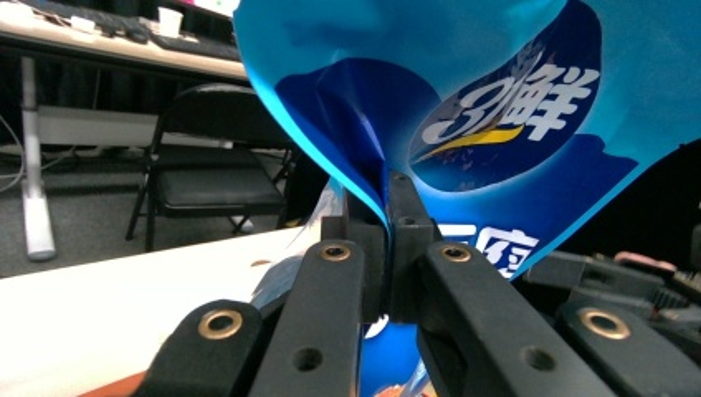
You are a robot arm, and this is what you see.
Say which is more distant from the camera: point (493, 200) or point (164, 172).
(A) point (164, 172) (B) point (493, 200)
A
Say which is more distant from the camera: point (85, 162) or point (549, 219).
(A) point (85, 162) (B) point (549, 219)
A
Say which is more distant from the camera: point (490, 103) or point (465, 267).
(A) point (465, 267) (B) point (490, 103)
B
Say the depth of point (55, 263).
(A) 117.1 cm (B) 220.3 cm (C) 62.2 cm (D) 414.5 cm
A
